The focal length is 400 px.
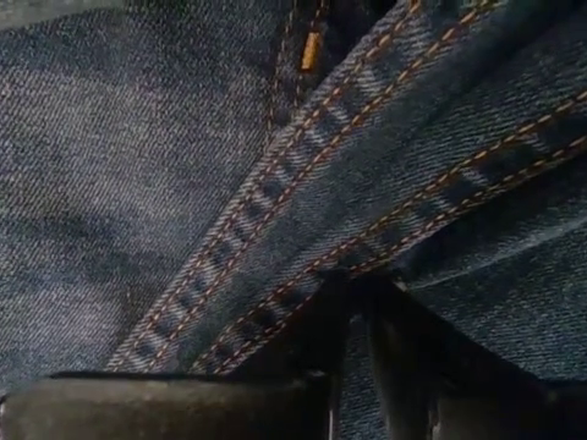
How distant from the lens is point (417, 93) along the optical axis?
0.09 meters

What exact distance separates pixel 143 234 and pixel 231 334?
36 millimetres

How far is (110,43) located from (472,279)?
4.17 inches

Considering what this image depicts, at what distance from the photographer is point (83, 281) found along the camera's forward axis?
0.11m

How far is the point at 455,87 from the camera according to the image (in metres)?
0.09

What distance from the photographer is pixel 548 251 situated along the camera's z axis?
102 mm

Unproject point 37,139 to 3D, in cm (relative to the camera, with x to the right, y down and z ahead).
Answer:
(-6.2, -1.9, 9.7)

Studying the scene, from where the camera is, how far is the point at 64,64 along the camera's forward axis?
9.3cm

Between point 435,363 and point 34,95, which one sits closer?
point 435,363

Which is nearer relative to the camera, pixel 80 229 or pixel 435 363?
pixel 435 363

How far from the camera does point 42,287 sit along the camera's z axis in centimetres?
10.6

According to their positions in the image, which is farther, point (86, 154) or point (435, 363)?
point (86, 154)

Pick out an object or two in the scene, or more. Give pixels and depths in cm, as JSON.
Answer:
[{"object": "jeans", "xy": [316, 262], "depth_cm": 9.8}]

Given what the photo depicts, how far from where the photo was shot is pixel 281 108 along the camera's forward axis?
10.1cm

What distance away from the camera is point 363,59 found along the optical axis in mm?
88

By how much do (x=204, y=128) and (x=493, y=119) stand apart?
0.07 m

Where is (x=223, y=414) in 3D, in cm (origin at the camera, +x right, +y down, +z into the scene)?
(-0.6, 1.8, 3.6)

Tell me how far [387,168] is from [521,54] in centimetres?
3.8
